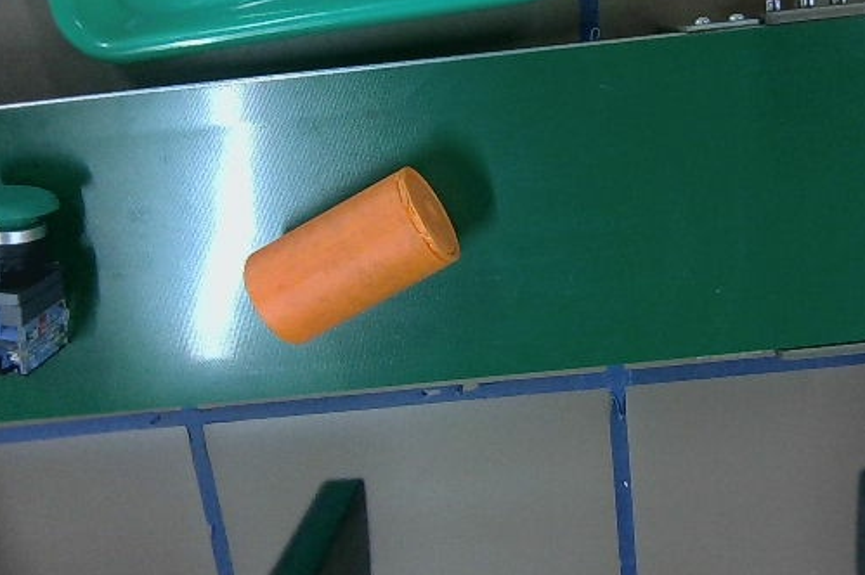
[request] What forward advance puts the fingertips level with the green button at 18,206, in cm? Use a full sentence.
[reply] Along the gripper's pointing direction, the green button at 18,206 lies ahead of the fingertips by 18.6 cm.
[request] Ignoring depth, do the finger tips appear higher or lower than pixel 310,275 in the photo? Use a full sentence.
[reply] The finger tips are lower in the photo.
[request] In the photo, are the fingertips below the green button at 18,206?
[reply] Yes.
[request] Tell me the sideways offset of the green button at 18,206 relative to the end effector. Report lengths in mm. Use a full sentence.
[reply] Laterally, the green button at 18,206 lies away from the gripper tips by 238 mm to the left.
